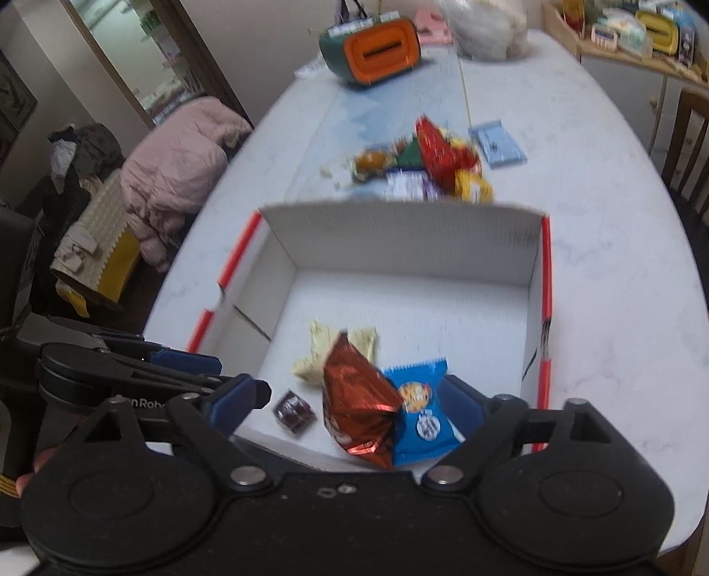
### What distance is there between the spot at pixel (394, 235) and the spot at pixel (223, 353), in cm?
20.0 cm

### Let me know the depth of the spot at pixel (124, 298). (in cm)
Its depth is about 165.8 cm.

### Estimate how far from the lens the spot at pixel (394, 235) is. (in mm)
Approximately 317 mm.

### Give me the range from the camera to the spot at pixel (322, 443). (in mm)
About 292 mm.

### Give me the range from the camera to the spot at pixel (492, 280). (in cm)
Roughly 32.4 cm.

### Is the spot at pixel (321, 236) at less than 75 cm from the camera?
yep

